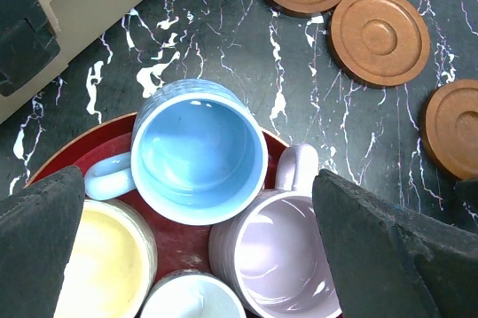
Q1. Looking at this photo, which side of the mauve mug near (269, 260) holds the light blue mug near (192, 166), right or left?
A1. left

Q2. Of the gripper's right or left sides in the wrist camera view, which one lacks the mauve mug near (269, 260)?
A2. left

